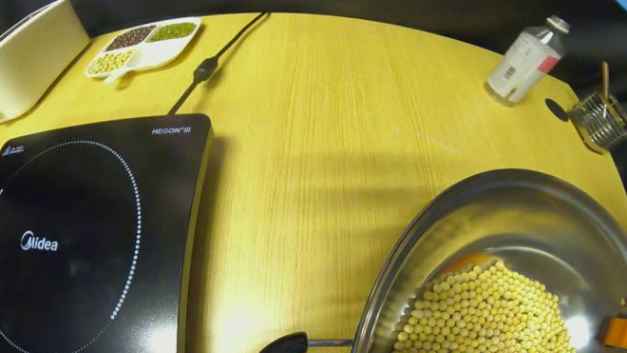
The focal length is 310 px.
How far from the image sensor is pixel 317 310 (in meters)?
0.202

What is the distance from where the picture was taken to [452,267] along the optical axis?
0.589 ft

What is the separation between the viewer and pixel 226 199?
250 mm

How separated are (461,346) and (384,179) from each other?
17.4 cm

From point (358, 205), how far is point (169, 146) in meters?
0.164

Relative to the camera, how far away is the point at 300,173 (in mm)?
270

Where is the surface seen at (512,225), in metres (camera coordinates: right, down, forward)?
(0.139, 0.031, 0.177)

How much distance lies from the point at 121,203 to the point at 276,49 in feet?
1.014

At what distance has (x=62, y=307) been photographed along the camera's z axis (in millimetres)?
136

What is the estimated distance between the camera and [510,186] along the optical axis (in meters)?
0.161

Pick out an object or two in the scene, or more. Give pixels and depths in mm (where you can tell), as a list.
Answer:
- wire basket (602, 119)
- white box (23, 57)
- black induction cooktop (80, 257): 160 mm
- bottle (528, 59): 300 mm
- wooden table (317, 133): 299 mm

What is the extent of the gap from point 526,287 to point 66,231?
0.354 meters

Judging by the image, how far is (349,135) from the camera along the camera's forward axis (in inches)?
11.86

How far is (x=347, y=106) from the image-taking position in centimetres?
32.7

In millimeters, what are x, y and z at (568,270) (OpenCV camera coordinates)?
(206, 68, 169)

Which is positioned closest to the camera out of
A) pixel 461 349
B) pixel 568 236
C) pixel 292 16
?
pixel 461 349

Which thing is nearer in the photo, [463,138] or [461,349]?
[461,349]

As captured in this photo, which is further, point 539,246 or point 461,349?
point 539,246
